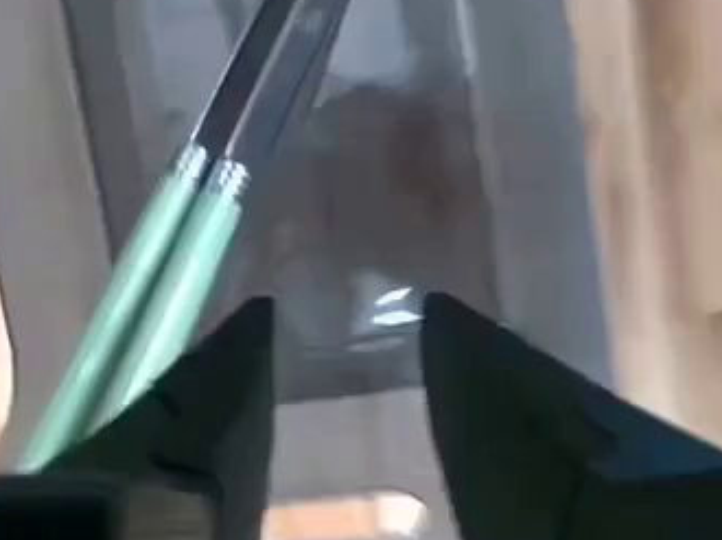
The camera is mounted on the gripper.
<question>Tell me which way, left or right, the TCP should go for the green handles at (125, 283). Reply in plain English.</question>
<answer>With the gripper as reference, the green handles at (125, 283) sits to the left.</answer>
